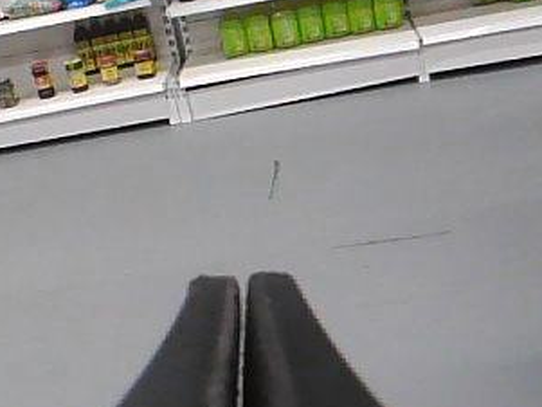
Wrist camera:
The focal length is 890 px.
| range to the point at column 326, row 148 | 2.76 metres |
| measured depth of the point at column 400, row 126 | 2.82 metres |
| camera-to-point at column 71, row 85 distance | 3.42 metres |
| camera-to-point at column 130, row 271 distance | 2.25 metres |
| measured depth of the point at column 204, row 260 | 2.23 metres |
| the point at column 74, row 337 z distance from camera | 2.01 metres |
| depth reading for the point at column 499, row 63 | 3.19 metres |
